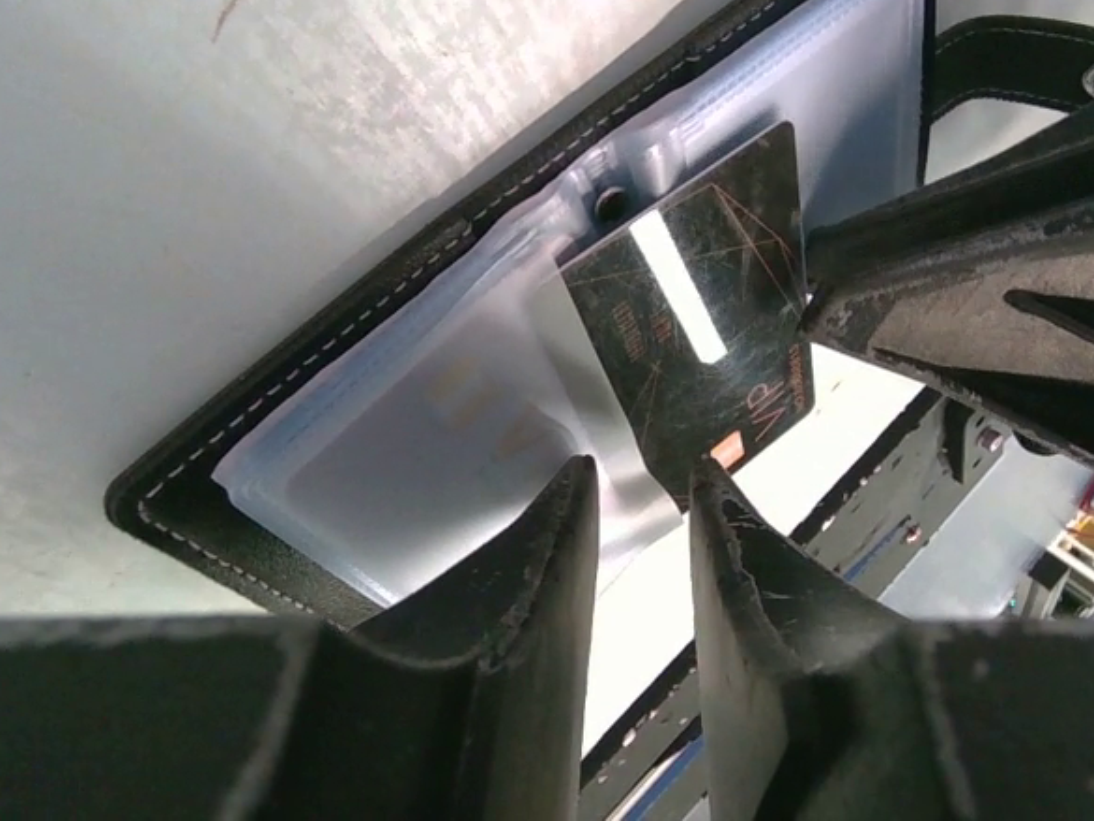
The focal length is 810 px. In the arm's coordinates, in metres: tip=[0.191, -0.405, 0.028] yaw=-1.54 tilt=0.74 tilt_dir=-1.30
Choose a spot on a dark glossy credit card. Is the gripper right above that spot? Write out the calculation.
Dark glossy credit card: pixel (687, 288)
Going straight down, the gripper lands at: (611, 446)
Gap right in the image ≈ 0.017 m
Gap up in the image ≈ 0.029 m
Image right, in the arm's axes = (cos(yaw), sin(yaw)) = (cos(-1.54), sin(-1.54)) = (0.031, -1.000)
Image up, in the arm's axes = (-sin(yaw), cos(yaw)) = (1.000, 0.031)
Move = gap right × image right + gap up × image up = 0.017 × (0.031, -1.000) + 0.029 × (1.000, 0.031) = (0.030, -0.016) m
New position = tip + move = (0.191, -0.405) + (0.030, -0.016) = (0.221, -0.421) m
Distance to move = √(0.030² + (-0.016)²) = 0.034 m
Lined up (within 0.02 m)? 0.034 ≥ 0.02, so no
